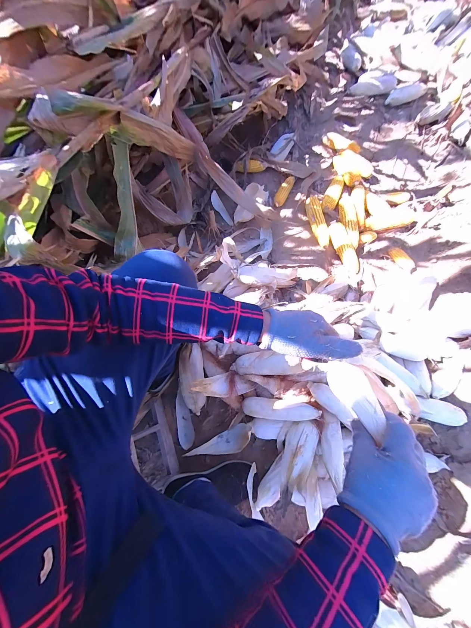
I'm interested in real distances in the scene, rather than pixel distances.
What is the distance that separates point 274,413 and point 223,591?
14.18 inches

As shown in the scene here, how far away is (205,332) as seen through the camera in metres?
0.270

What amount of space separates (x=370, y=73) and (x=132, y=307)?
5.229 feet

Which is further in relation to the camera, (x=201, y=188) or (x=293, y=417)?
(x=201, y=188)

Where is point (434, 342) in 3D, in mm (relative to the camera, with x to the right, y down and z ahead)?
(555, 80, 622)

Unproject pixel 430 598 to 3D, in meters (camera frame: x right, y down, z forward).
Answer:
(0.419, 0.611, 0.479)

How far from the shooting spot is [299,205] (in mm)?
845

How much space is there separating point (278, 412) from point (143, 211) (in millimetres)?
743

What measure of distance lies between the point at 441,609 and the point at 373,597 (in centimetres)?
56.4

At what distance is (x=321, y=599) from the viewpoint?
0.186 meters

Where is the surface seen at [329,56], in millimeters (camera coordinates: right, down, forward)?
(481, -1318, 1141)

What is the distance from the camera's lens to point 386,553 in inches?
7.78

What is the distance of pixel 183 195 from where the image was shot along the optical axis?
2.234ft

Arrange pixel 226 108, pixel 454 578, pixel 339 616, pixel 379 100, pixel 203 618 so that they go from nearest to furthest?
pixel 339 616 → pixel 203 618 → pixel 454 578 → pixel 226 108 → pixel 379 100

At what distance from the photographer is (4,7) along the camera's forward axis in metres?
0.467

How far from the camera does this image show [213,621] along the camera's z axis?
0.220m

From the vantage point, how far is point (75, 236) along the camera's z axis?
0.518 m

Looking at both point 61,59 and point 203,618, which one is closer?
point 203,618

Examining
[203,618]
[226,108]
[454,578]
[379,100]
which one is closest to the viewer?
[203,618]

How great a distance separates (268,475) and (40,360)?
1.799 ft

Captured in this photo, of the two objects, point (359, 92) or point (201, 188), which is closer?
point (201, 188)

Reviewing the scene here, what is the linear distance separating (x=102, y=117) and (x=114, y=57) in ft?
1.024

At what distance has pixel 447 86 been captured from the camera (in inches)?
41.17
